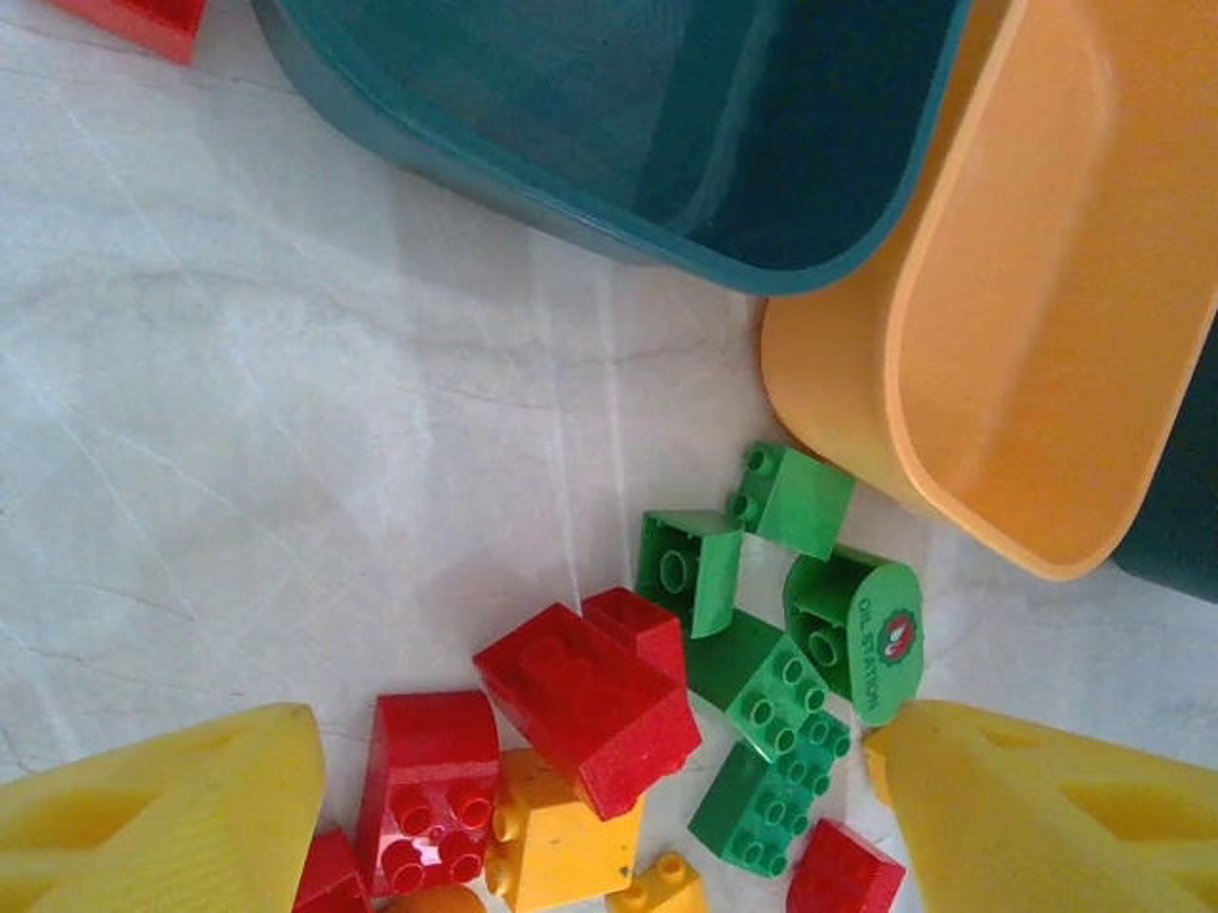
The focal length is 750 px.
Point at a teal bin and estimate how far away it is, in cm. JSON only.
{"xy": [729, 141], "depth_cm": 23.1}
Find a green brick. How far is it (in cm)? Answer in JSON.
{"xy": [746, 670], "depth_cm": 22.7}
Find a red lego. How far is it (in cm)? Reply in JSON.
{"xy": [432, 752], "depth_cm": 19.9}
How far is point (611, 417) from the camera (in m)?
0.23
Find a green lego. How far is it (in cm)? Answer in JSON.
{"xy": [792, 499], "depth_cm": 25.3}
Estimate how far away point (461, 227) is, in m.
0.20
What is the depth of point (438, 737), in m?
0.20
